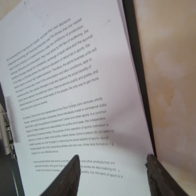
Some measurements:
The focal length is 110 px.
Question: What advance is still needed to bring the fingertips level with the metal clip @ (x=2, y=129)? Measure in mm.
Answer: 66 mm

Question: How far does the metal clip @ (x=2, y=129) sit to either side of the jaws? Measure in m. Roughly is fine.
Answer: 0.16 m left

